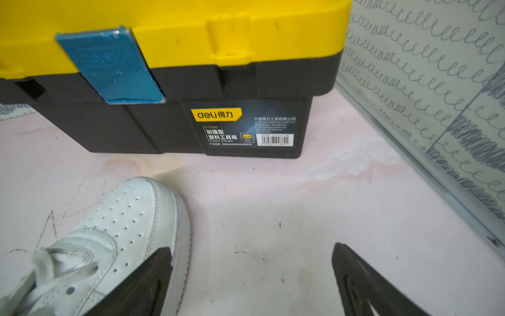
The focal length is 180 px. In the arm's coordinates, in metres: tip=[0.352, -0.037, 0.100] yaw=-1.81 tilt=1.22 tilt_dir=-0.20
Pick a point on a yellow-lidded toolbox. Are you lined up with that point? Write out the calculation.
Yellow-lidded toolbox: at (191, 82)
Spot straight below the gripper: (261, 285)
Offset right in the picture ≈ -0.046 m
Offset up in the picture ≈ 0.112 m
Picture right, in the arm's axes = (cos(yaw), sin(yaw)) = (cos(-1.81), sin(-1.81)) = (-0.237, -0.972)
Picture up, in the arm's axes = (-sin(yaw), cos(yaw)) = (0.972, -0.237)
Move = offset right · picture right + offset up · picture up = -0.046 · (-0.237, -0.972) + 0.112 · (0.972, -0.237) = (0.120, 0.018) m
Goal = tip + move = (0.352, -0.037) + (0.120, 0.018) = (0.472, -0.019) m
Length of the move = √(0.120² + 0.018²) = 0.121 m
Lined up (within 0.02 m)? 0.121 ≥ 0.02, so no
